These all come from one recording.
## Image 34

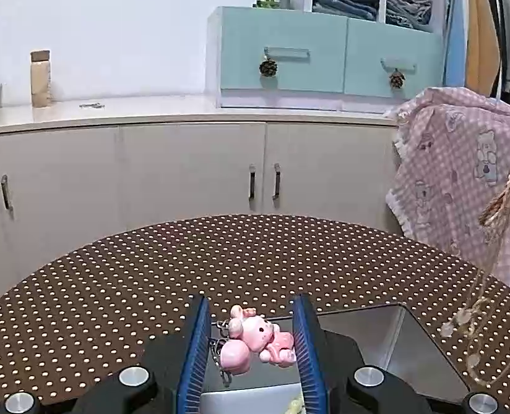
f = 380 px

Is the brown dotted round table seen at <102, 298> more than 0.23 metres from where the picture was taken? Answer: yes
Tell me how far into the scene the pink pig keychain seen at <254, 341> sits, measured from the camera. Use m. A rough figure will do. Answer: 0.11
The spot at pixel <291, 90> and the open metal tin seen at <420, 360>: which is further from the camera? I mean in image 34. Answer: spot at pixel <291, 90>
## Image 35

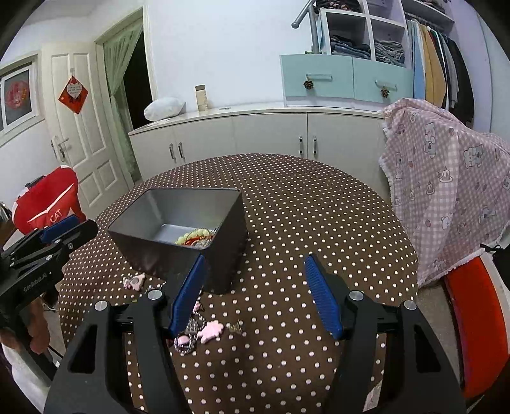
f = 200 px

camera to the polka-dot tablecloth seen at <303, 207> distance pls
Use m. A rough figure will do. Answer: 0.29
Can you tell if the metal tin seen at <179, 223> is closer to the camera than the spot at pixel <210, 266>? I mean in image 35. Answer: no
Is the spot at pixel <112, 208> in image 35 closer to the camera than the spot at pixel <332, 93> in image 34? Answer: yes
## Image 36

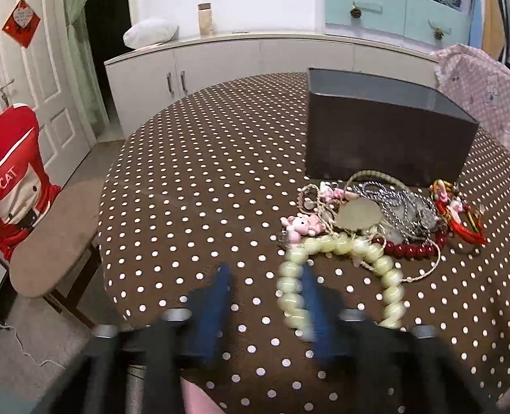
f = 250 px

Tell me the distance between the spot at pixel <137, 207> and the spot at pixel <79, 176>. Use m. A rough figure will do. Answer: 1.89
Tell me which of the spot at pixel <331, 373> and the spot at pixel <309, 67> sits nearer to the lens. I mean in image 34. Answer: spot at pixel <331, 373>
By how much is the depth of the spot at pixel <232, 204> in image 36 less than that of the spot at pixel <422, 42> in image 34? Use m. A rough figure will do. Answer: 0.89
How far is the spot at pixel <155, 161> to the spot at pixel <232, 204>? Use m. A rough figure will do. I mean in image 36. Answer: 0.10
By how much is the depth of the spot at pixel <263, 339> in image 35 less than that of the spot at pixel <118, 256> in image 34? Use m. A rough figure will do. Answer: 0.26
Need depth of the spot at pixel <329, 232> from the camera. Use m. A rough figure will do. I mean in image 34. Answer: 0.49
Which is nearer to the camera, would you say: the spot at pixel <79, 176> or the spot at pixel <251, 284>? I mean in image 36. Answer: spot at pixel <251, 284>
